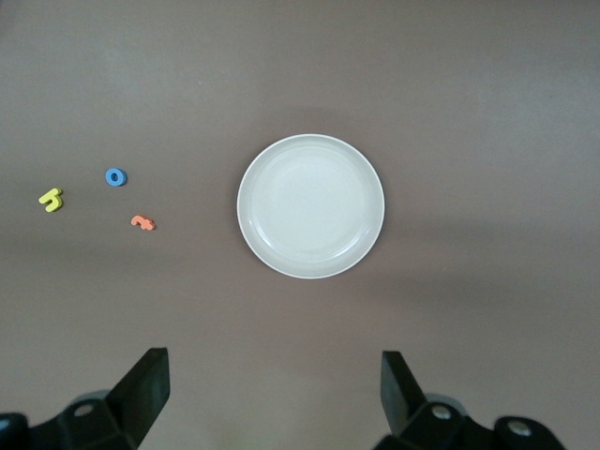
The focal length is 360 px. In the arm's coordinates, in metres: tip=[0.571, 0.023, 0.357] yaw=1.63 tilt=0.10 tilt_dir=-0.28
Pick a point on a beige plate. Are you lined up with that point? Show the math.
Beige plate: pixel (309, 207)
Where the gripper would land: (300, 215)
Gap right in the image ≈ 0.014 m
Gap up in the image ≈ 0.011 m
Image right, in the arm's axes = (cos(yaw), sin(yaw)) = (cos(1.63), sin(1.63)) = (-0.059, 0.998)
Image up, in the arm's axes = (-sin(yaw), cos(yaw)) = (-0.998, -0.059)
Move = gap right * image right + gap up * image up = 0.014 * (-0.059, 0.998) + 0.011 * (-0.998, -0.059) = (-0.012, 0.013) m
Goal = tip + move = (0.571, 0.023) + (-0.012, 0.013) = (0.559, 0.036) m
Length of the move = sqrt((-0.012)^2 + 0.013^2) = 0.018 m
Lined up (within 0.02 m)? 0.018 < 0.02, so yes
